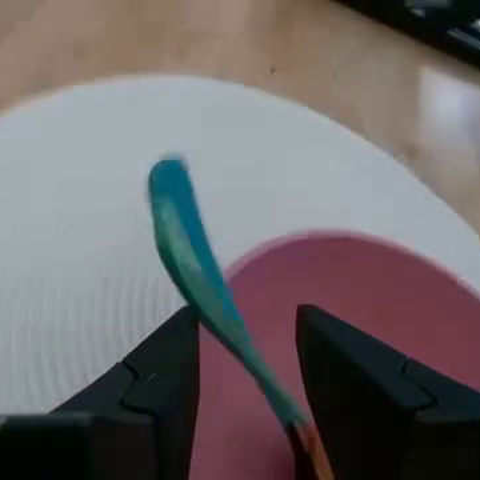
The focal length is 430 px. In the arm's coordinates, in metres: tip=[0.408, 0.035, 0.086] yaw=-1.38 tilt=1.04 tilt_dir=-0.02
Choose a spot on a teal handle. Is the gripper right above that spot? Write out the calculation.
Teal handle: pixel (191, 268)
Going straight down, the gripper lands at: (162, 415)
Gap right in the image ≈ -0.018 m (measured parallel to the ground, though from here the point appears right of the landing spot)
Gap up in the image ≈ 0.006 m
Image right, in the arm's axes = (cos(yaw), sin(yaw)) = (cos(-1.38), sin(-1.38)) = (0.190, -0.982)
Image up, in the arm's axes = (-sin(yaw), cos(yaw)) = (0.982, 0.190)
Move = gap right · image right + gap up · image up = -0.018 · (0.190, -0.982) + 0.006 · (0.982, 0.190) = (0.002, 0.019) m
Target = tip + move = (0.408, 0.035) + (0.002, 0.019) = (0.410, 0.054) m
Length of the move = √(0.002² + 0.019²) = 0.019 m
Lined up (within 0.02 m)? 0.019 < 0.02, so yes
